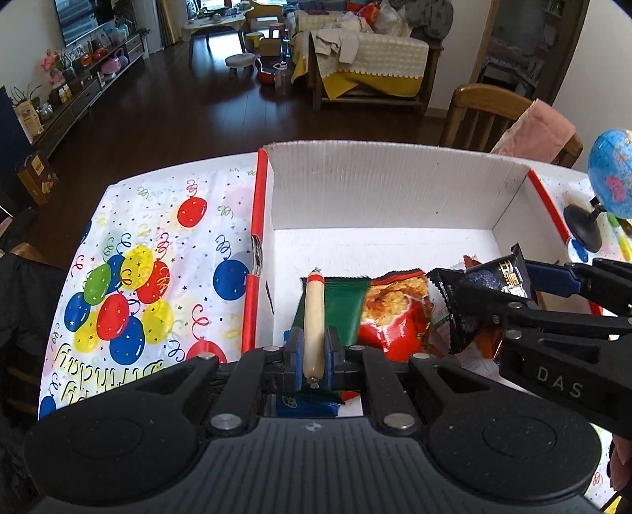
In camera coordinates, the spot at pixel (254, 20) has a depth of 3.02 m.
The range from the camera to the spot at pixel (284, 75) is 1.80 m.
The estimated depth of the spot at pixel (299, 135) from the camera is 1.65 m.
Between the spot at pixel (179, 51) and the spot at pixel (561, 240), the greater distance from the camera belongs to the spot at pixel (179, 51).
The distance between the lens and the spot at pixel (258, 252) is 0.18 m.
The estimated depth of the spot at pixel (336, 57) from the camera is 1.38 m.
The estimated distance from the spot at pixel (179, 51) to the spot at pixel (254, 20) is 1.12 m.
